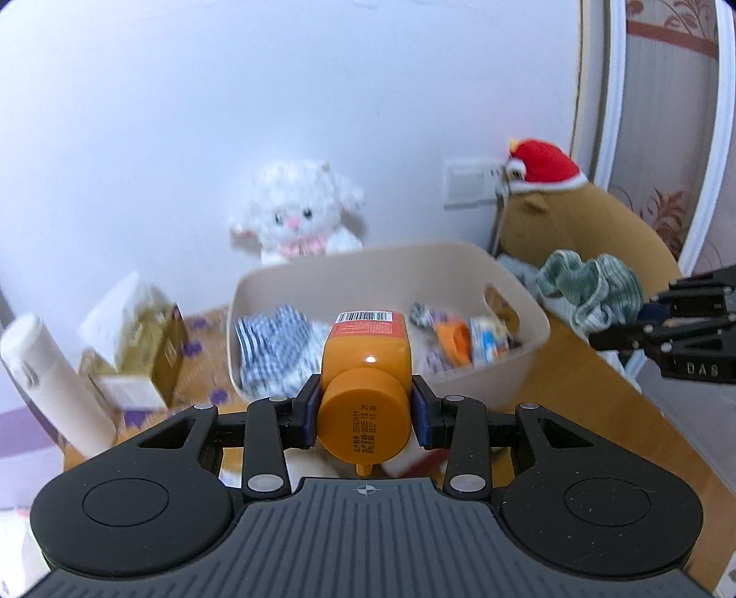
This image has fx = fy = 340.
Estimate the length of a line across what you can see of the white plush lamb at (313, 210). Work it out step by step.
True size ~ 15.0 cm
Edges: (240, 214), (354, 209)
Size in the image = sqrt((354 - 240)**2 + (214 - 209)**2) = 114 px
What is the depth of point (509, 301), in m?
0.369
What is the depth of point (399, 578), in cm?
3.8
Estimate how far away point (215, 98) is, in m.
0.353
